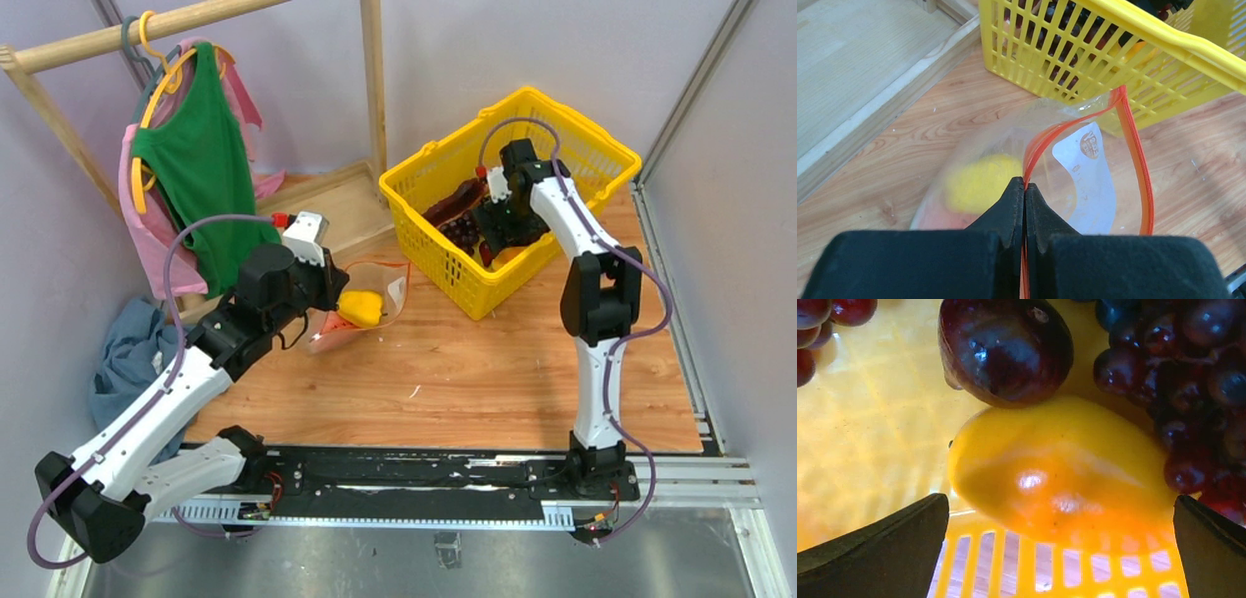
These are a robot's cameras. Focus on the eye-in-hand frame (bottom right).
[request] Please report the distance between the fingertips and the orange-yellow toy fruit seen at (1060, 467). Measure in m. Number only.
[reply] 0.015
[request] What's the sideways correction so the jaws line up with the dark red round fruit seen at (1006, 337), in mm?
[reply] left by 16
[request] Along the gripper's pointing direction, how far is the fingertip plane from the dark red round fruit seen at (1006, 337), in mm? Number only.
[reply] 27
